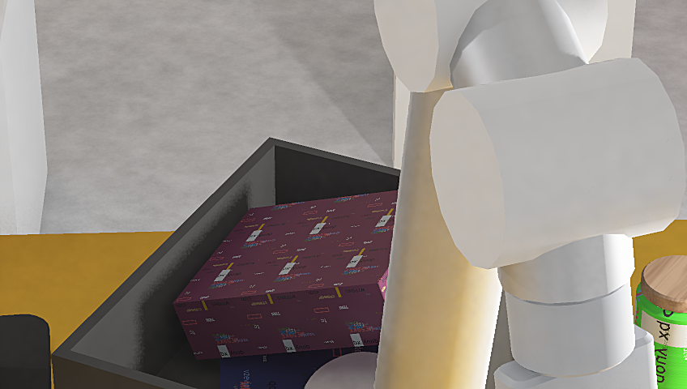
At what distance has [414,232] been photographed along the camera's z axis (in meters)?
1.405

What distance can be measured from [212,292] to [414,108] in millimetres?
622

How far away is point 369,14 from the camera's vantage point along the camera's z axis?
14.053 ft

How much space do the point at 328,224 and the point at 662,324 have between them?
318 millimetres

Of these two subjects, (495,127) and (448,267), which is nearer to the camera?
(495,127)

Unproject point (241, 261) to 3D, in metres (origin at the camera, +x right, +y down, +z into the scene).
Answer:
(-0.093, 0.061, 1.974)

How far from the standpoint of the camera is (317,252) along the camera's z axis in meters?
1.935

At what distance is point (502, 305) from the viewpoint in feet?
6.292

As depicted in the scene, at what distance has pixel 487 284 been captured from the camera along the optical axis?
1.434 m

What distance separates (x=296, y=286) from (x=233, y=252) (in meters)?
0.128

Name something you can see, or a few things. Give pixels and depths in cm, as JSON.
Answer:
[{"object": "box", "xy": [294, 279], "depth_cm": 190.1}]

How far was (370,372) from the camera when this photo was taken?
6.017 feet

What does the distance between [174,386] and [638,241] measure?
1.994ft

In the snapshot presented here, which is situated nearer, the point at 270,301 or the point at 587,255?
the point at 587,255

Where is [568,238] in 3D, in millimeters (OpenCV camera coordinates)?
(124, 24, 1188)

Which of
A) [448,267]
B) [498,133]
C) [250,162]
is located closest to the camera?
[498,133]

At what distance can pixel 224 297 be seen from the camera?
191.7 centimetres

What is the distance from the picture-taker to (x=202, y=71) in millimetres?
4078
